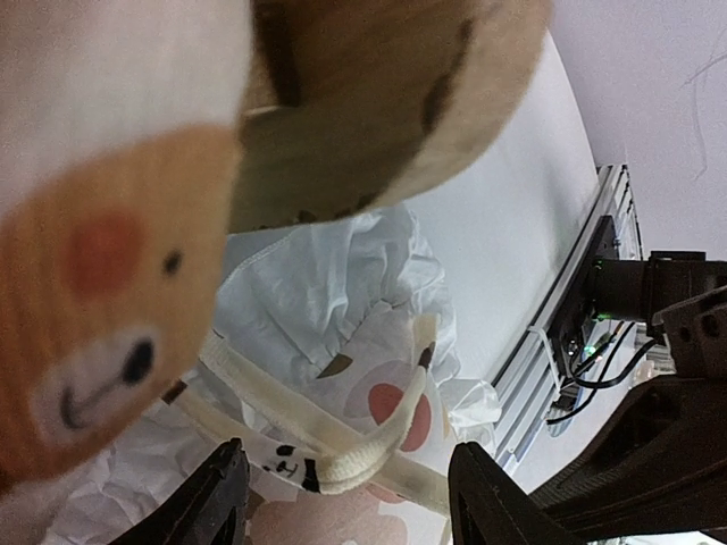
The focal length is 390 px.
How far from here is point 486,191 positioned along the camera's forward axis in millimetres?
260

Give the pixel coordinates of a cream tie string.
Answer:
(342,449)

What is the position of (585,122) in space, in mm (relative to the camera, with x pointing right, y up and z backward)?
(293, 181, -402)

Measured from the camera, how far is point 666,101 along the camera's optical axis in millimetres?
316

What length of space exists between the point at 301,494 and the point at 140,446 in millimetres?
61

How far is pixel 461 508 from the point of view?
77 mm

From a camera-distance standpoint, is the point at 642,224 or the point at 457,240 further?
the point at 642,224

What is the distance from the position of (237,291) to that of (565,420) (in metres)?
0.37

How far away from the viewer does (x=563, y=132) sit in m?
0.34

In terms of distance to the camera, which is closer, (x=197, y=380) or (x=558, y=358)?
(x=197, y=380)

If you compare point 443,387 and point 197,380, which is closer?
point 197,380

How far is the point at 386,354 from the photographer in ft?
0.49

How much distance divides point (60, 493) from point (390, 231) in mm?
185

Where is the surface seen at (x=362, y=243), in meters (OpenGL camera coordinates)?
(0.004, 0.010, -0.165)

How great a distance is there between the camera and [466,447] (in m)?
0.09

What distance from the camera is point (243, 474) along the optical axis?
0.09 m

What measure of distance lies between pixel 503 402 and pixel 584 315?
5.55 inches

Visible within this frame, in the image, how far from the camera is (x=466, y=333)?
0.823ft
